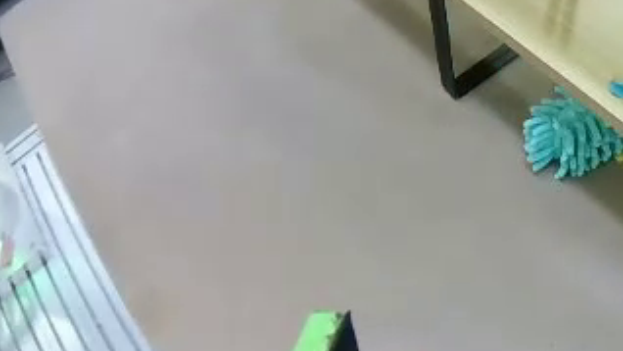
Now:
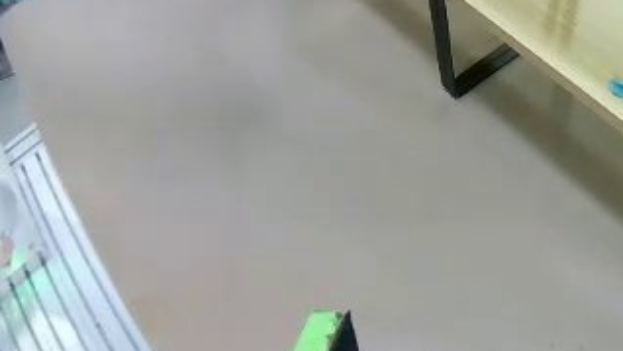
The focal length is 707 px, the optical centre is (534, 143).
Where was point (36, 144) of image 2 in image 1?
[37, 144]
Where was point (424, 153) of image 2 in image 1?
[424, 154]
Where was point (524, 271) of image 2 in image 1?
[523, 271]
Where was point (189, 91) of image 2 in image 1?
[189, 91]
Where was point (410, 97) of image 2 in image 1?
[410, 97]
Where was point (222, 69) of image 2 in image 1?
[222, 70]
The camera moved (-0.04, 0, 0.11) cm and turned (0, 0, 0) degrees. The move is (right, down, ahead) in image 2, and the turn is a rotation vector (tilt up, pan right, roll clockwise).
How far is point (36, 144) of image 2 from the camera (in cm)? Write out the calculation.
In image 1: (37, 144)
Lens distortion: too large to triangulate
Estimated depth ≈ 88.0 cm
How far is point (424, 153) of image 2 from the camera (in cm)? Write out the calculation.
In image 1: (424, 154)
Lens distortion: small
Corrected for the turn = (424, 154) rotated by (0, 0, 0) degrees = (424, 154)
Parallax in y = 154 − 153 = 1 px, too small to triangulate
Estimated depth ≈ 70.3 cm
